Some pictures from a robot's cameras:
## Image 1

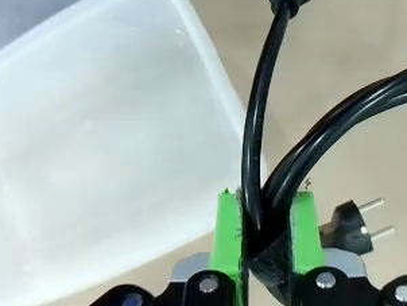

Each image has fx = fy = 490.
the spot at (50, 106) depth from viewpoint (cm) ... 50.6
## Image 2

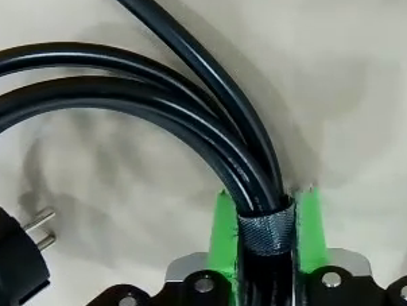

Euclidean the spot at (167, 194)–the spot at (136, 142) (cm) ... 2.2
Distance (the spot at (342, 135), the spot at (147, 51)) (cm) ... 6.2
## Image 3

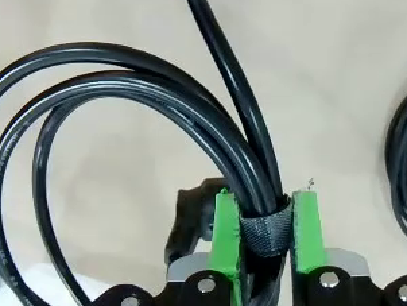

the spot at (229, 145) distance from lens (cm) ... 13.8
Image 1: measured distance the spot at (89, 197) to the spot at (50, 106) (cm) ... 10.4
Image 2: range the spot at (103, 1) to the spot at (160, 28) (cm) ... 2.0
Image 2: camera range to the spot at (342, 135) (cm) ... 14.0
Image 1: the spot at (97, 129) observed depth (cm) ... 49.7
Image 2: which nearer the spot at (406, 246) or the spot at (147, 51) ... spot at (147, 51)
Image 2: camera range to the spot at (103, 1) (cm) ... 13.0
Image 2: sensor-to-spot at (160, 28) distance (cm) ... 12.6
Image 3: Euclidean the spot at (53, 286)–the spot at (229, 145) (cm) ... 34.1
